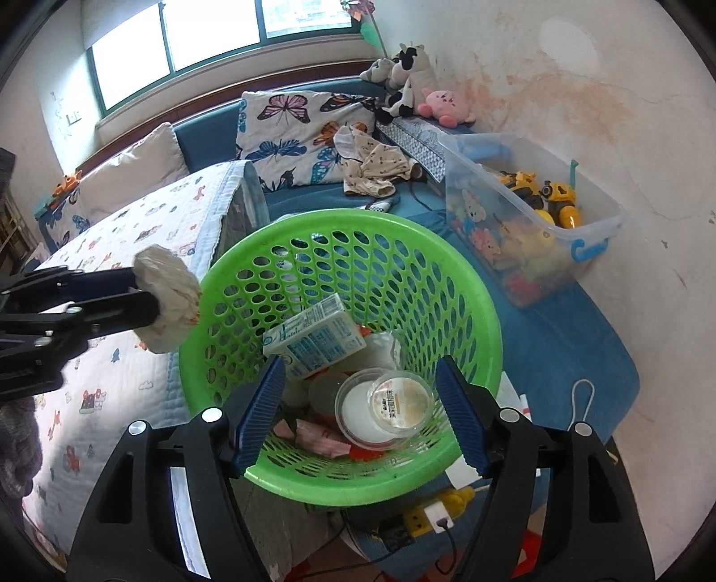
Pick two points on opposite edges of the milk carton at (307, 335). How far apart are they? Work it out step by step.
True span ≈ 7.4 cm
Edge pixels: (296, 315), (326, 368)
Apparent span = √((326 - 296)² + (368 - 315)²) = 61 px
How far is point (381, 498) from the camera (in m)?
0.131
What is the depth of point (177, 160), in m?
0.927
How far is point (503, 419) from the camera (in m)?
0.072
